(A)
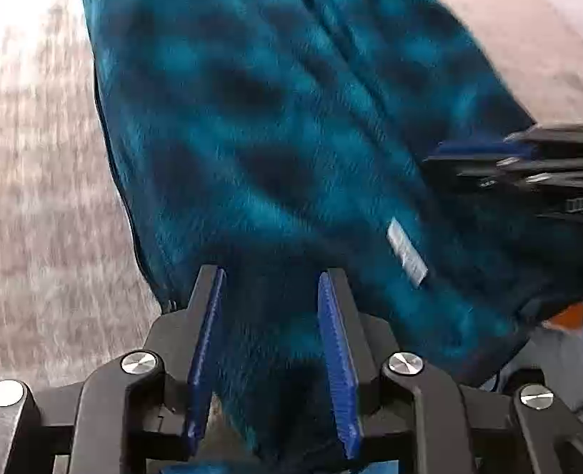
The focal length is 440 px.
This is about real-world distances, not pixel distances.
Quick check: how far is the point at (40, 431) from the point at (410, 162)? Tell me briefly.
Estimated: 21.0 centimetres.
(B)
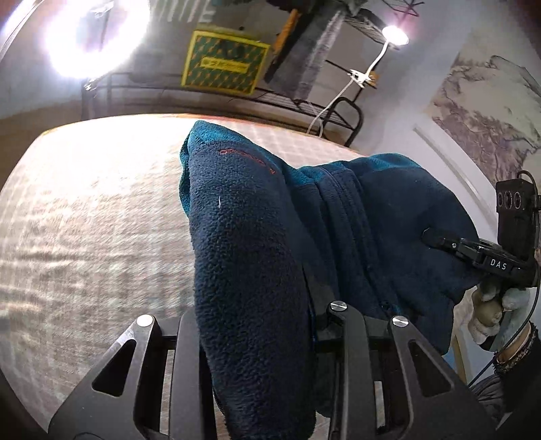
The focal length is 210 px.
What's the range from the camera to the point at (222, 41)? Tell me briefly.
Maybe 61.0 centimetres.
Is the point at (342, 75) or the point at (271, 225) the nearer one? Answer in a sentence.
I'd say the point at (271, 225).
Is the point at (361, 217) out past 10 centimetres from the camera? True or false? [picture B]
true
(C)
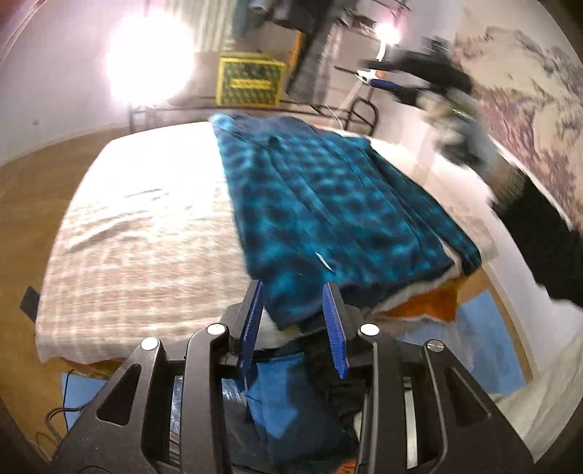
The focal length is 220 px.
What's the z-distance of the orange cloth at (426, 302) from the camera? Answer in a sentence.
It's roughly 66.2 centimetres from the lens.
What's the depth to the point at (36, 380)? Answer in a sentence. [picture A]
I'd say 15.9 centimetres.
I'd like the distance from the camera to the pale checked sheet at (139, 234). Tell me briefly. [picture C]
Approximately 31.0 centimetres.
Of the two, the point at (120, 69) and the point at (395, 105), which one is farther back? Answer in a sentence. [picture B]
The farther one is the point at (395, 105).
